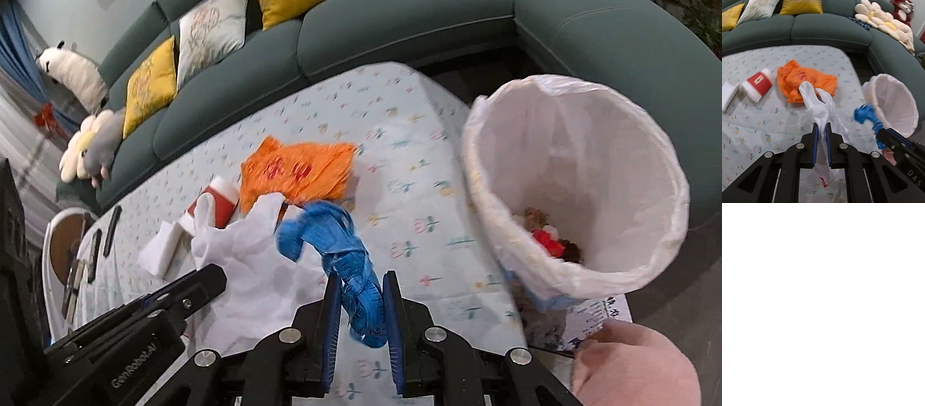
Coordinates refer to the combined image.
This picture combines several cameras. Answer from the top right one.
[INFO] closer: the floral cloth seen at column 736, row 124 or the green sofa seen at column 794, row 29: The floral cloth.
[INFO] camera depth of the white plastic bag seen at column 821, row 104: 0.123 metres.
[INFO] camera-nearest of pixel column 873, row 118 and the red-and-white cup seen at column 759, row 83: Pixel column 873, row 118.
